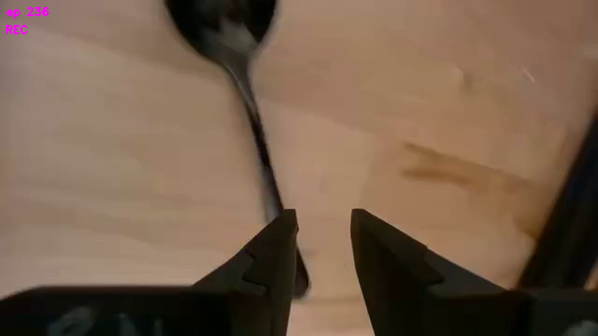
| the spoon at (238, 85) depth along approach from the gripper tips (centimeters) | 2.3 |
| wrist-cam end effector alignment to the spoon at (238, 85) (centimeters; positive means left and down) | +3.4, -4.5 |
